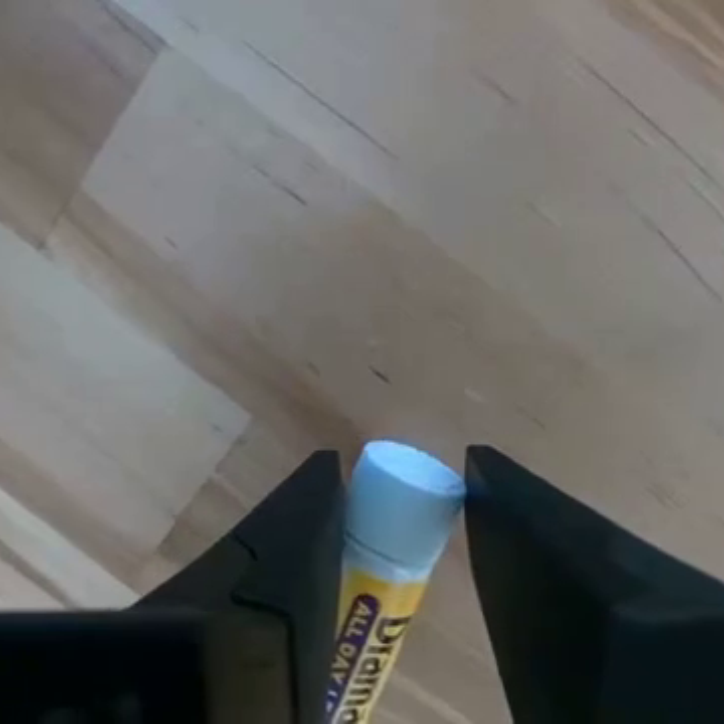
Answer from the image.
Q: I'm about to grab the white cap. How wide is it, in millimeters? Roughly is fine.
A: about 17 mm
Q: Depth estimate for the white cap, please. Report lengths in millimeters. Roughly is fine.
A: about 99 mm
